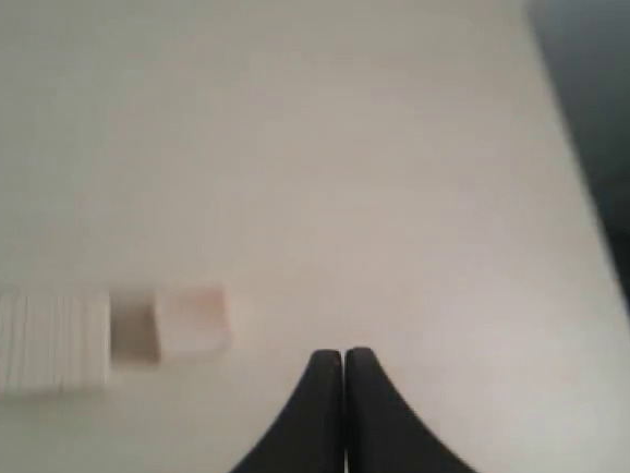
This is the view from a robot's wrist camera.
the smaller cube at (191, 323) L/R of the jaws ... Left
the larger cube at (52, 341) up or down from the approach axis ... Down
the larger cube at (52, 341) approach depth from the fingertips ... 13.8 cm
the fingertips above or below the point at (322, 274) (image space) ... Below
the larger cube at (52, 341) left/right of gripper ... Left
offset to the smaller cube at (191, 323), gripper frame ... 7.7 cm to the left, then 7.0 cm down, then 15.7 cm forward
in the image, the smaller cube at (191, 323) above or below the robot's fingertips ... Above
